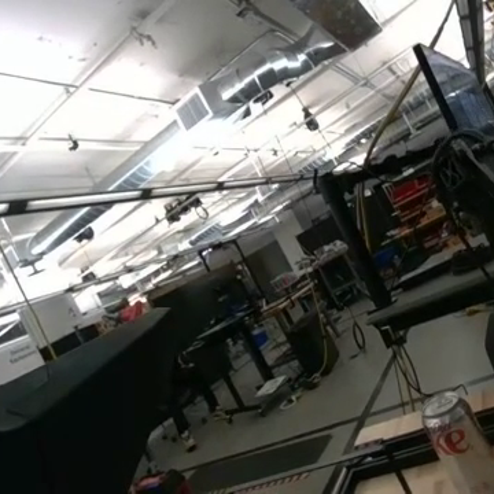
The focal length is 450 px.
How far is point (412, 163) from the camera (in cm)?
123.0
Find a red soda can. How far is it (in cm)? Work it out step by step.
Position in the image: (463, 450)
Opposite edges: (440, 458), (482, 435)
Apparent span = sqrt((482 - 440)^2 + (458 - 435)^2) = 48 px
True span: about 6.0 cm
Distance = focal length * true span / apparent span = 450 * 6.0 / 48 = 56.2 cm
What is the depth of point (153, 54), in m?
3.272
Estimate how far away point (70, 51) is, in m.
2.870
